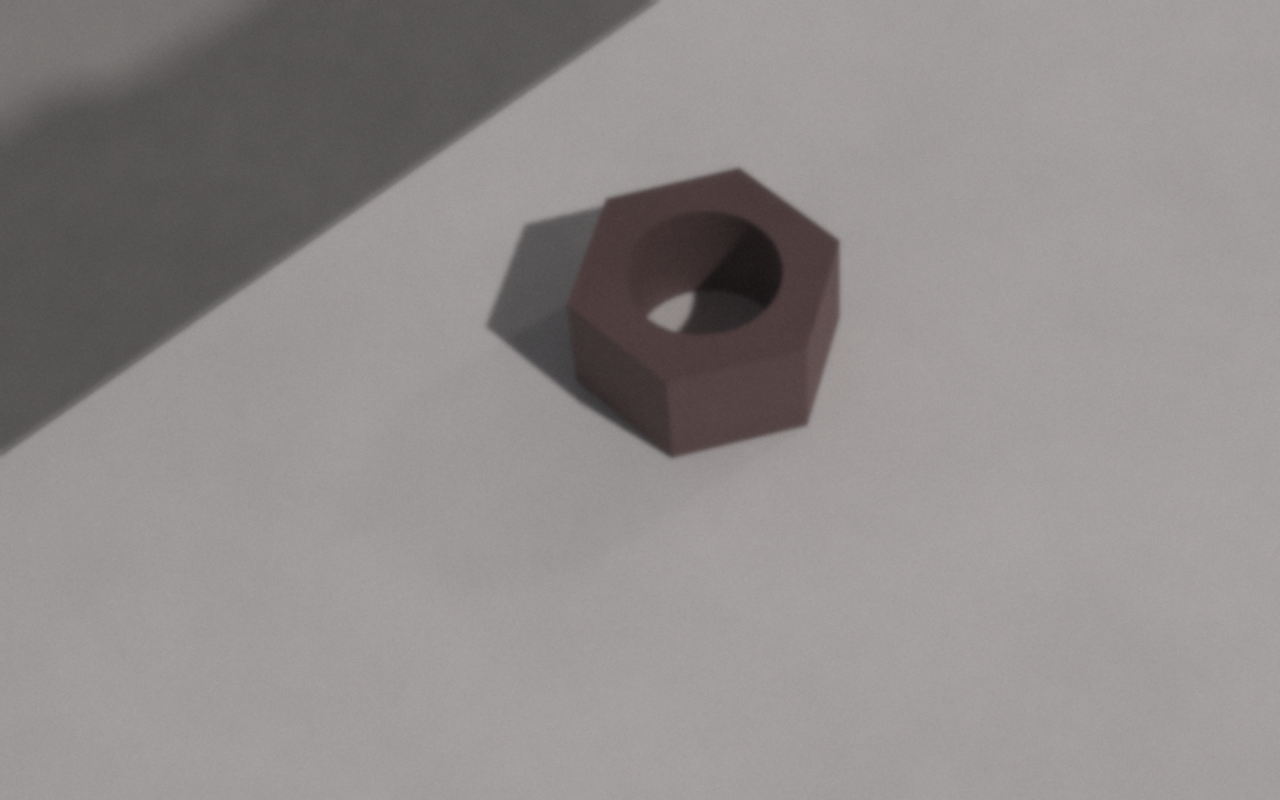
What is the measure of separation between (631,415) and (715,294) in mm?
30

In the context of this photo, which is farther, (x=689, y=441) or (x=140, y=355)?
(x=140, y=355)

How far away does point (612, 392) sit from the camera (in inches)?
18.49

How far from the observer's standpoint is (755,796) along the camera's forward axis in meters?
0.432

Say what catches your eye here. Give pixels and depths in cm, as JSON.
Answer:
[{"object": "nut", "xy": [697, 255], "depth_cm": 48.0}]

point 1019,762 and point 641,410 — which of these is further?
point 641,410

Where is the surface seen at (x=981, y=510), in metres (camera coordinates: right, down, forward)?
(0.053, 0.017, 0.459)

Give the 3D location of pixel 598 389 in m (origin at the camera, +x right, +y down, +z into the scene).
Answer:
(-0.007, -0.002, 0.473)

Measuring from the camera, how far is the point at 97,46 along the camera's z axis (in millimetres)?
1621

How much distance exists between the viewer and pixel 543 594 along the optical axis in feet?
1.491

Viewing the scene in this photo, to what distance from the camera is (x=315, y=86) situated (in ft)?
5.232

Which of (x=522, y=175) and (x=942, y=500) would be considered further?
(x=522, y=175)

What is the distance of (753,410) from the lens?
463 millimetres

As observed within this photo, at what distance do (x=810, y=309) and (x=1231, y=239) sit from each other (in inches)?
3.08

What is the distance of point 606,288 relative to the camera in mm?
463

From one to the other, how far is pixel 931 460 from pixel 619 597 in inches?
2.15

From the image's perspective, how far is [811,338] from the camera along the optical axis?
0.457 m
